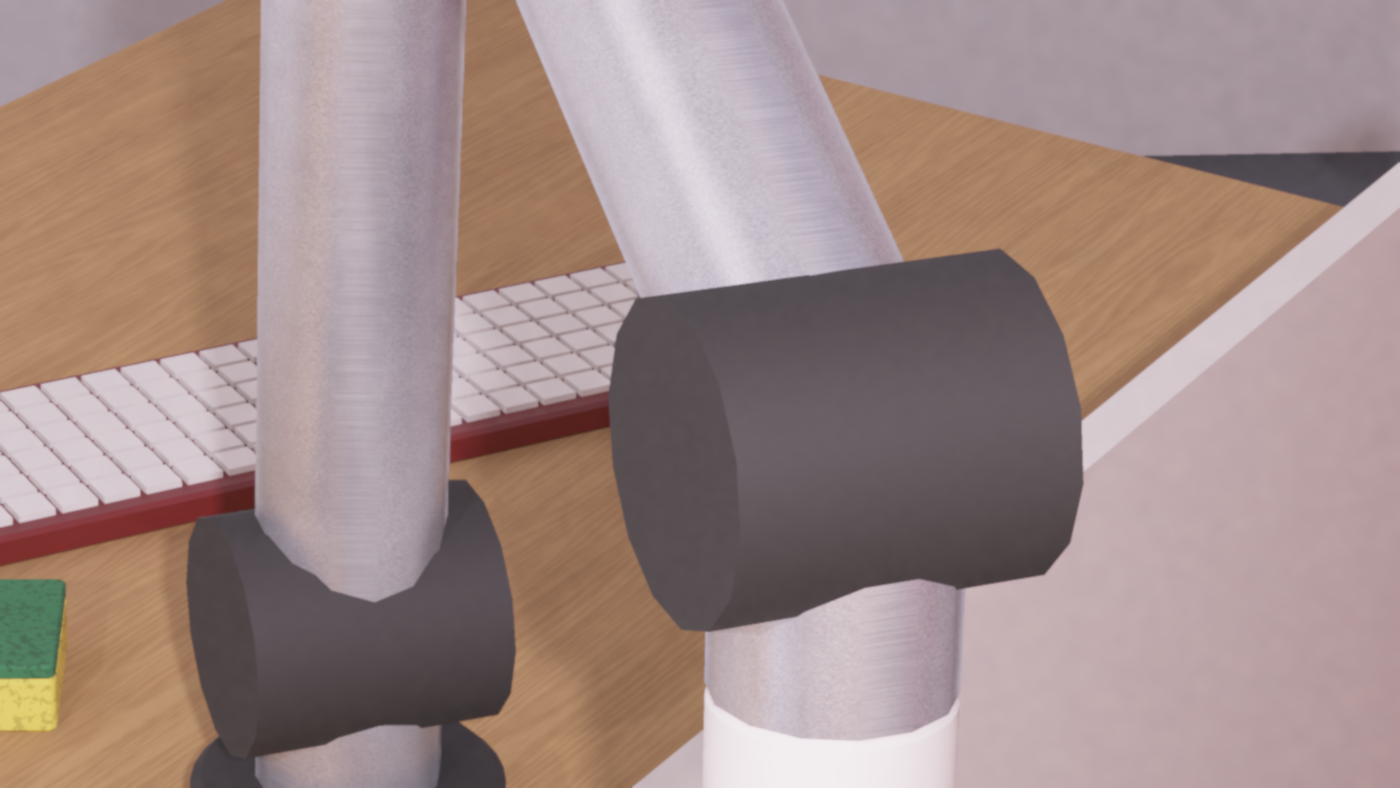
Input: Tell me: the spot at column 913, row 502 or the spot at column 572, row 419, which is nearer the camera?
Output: spot at column 913, row 502
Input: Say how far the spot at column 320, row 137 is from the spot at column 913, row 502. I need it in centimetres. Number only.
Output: 39
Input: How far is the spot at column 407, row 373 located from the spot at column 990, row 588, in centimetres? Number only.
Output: 26
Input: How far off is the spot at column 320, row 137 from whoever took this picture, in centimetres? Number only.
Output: 138
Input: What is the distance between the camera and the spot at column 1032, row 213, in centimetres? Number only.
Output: 211
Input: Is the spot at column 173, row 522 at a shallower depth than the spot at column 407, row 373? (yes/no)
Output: no
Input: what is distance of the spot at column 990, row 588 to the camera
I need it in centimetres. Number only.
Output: 156
